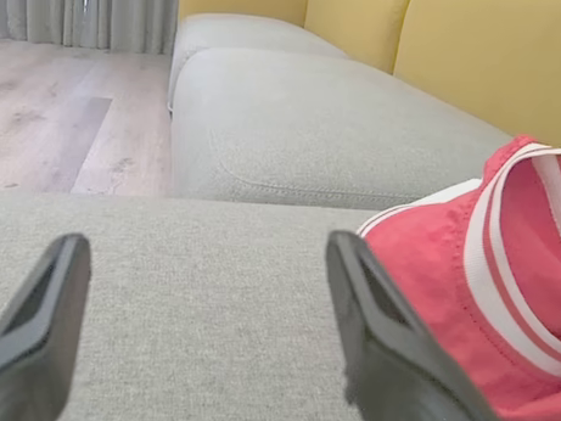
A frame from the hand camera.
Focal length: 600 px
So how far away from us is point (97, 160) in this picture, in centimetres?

around 171cm

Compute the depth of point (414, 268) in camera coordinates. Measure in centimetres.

around 29cm

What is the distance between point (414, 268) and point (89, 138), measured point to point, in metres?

around 1.76m

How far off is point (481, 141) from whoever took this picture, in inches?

around 37in

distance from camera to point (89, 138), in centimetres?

around 189cm

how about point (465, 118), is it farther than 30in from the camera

yes

